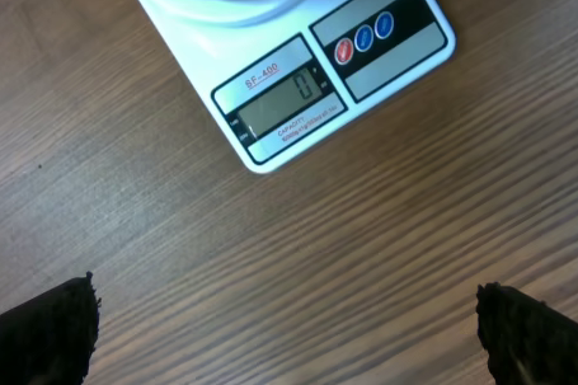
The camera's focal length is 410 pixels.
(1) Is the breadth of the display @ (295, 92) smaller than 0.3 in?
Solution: no
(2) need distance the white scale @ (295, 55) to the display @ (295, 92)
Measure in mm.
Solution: Somewhere around 22 mm.
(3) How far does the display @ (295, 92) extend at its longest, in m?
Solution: It's 0.051 m long.
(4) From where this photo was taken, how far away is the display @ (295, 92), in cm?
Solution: 25.5 cm, roughly.
